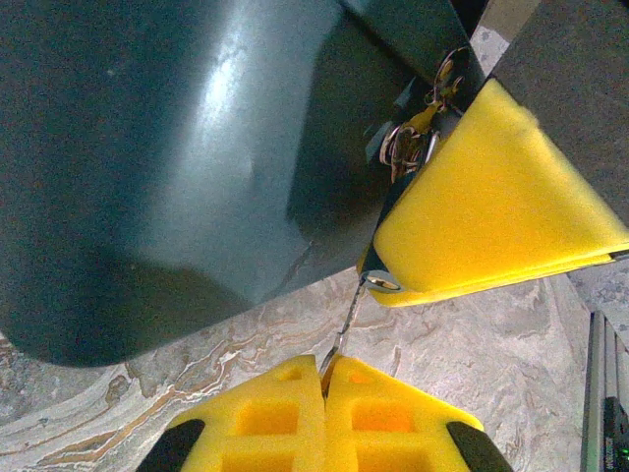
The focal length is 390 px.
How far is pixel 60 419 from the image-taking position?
0.397 ft

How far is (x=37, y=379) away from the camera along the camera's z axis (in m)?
0.12

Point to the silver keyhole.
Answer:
(381,282)

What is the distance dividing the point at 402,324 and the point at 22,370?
8.27 inches

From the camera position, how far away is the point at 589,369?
47.7 cm

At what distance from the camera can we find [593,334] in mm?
555

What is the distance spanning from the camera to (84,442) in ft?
0.40

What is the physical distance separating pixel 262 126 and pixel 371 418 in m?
0.06

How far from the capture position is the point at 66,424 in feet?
0.40

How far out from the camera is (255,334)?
0.18m

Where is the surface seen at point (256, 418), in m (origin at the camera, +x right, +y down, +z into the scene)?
(-0.011, 0.035, 0.073)

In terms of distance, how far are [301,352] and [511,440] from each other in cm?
20.4

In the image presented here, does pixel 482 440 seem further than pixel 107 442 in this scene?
No

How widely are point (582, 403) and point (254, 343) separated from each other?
0.42 meters

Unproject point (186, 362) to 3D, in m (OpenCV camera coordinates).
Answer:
(-0.051, 0.051, 0.155)

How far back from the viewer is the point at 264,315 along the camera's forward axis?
19.1 centimetres

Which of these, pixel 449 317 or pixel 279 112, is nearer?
pixel 279 112

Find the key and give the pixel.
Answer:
(344, 328)

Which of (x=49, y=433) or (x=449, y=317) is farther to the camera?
(x=449, y=317)
